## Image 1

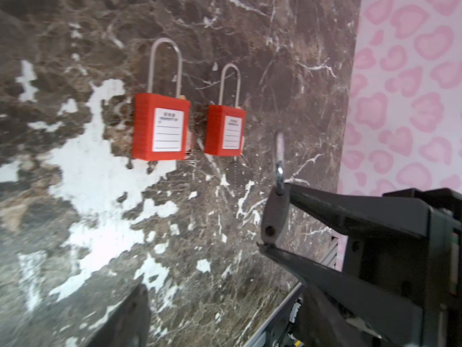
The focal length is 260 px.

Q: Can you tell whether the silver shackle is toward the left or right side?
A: left
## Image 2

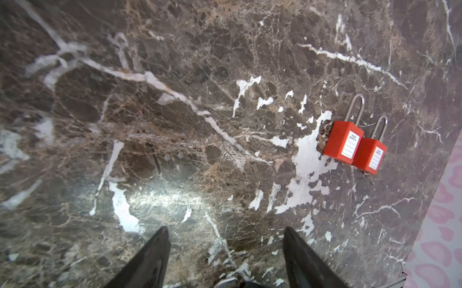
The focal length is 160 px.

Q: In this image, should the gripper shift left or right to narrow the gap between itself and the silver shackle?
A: right
